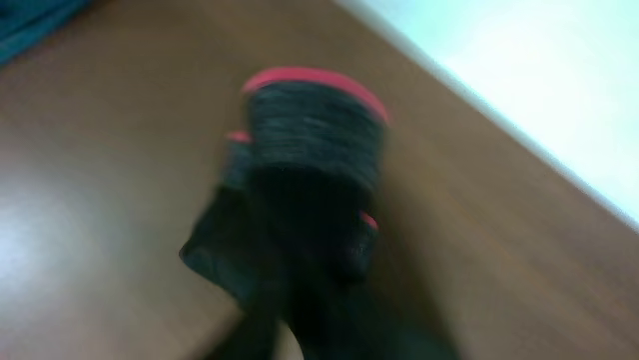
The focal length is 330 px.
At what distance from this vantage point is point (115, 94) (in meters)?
0.395

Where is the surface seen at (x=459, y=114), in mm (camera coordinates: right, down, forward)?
(174, -78, 392)

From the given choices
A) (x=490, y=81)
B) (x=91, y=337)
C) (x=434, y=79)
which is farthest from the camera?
(x=434, y=79)

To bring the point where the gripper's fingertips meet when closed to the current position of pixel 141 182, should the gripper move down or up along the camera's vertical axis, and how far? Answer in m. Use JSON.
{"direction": "up", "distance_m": 0.031}

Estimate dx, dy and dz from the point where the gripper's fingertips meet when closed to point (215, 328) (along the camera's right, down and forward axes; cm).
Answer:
(-10.4, 11.8, 23.5)

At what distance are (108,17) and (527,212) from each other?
57.3 centimetres

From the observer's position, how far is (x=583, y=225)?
1.181ft

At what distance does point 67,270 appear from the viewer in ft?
1.125

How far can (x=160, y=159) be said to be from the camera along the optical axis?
0.374 m

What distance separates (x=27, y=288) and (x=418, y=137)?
0.459 metres

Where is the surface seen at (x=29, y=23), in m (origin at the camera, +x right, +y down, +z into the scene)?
(-0.354, -0.191, 0.397)

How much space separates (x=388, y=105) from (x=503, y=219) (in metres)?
0.185

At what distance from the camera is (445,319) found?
13.17 inches

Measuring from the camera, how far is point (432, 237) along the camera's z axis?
35.5 centimetres

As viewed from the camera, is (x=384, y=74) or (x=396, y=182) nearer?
(x=396, y=182)

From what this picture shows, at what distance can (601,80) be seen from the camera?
316mm

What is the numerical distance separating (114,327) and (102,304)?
0.089ft

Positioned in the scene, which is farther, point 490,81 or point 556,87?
point 490,81

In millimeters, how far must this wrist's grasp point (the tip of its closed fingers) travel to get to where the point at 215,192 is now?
294

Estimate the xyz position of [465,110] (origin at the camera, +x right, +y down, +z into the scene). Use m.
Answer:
(0.182, -0.083, 0.394)

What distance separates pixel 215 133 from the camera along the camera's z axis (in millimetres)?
383

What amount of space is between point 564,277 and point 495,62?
24.6cm

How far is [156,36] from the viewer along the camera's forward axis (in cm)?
41.5

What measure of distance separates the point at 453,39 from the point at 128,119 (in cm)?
39.4

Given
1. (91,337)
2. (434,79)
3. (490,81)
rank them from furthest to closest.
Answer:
(434,79) > (490,81) > (91,337)

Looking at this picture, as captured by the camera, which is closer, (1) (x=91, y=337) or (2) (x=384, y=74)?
(1) (x=91, y=337)

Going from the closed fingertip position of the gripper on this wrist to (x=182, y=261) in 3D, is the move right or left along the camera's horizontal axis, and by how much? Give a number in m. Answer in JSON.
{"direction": "left", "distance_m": 0.144}
